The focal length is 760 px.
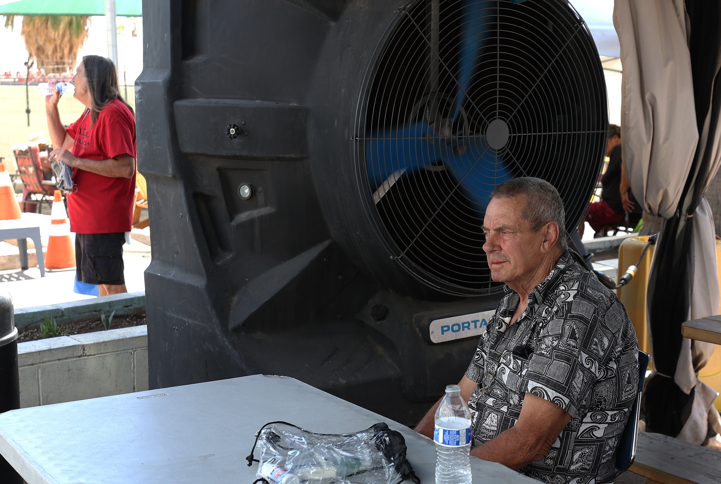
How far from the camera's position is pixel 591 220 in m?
8.21

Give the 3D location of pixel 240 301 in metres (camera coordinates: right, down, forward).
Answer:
(-0.51, 0.25, 3.21)

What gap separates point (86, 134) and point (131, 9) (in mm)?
5327

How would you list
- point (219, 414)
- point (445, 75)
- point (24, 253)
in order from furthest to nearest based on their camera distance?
1. point (24, 253)
2. point (445, 75)
3. point (219, 414)

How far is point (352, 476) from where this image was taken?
5.38ft

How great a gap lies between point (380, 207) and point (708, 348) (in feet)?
6.83

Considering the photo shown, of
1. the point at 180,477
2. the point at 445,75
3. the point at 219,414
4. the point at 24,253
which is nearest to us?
the point at 180,477

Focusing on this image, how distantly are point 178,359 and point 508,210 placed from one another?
1806mm

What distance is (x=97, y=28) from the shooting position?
15895 mm

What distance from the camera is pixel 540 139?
3352 mm

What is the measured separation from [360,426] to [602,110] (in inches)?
86.7

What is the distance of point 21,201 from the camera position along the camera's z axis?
12.5 meters

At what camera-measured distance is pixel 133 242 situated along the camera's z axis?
9984 mm

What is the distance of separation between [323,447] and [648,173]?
8.44ft

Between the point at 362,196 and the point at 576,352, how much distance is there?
3.87ft

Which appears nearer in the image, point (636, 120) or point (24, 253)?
point (636, 120)

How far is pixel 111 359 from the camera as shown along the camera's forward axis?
3.97m

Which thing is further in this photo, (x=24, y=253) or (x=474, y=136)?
(x=24, y=253)

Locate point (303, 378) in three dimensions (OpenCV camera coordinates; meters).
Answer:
(-0.23, 0.56, 3.14)

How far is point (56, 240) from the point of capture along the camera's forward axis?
8404mm

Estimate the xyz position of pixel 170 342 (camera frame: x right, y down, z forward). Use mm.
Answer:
(-850, 453, 3426)

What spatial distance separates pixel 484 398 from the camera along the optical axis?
2.25 meters
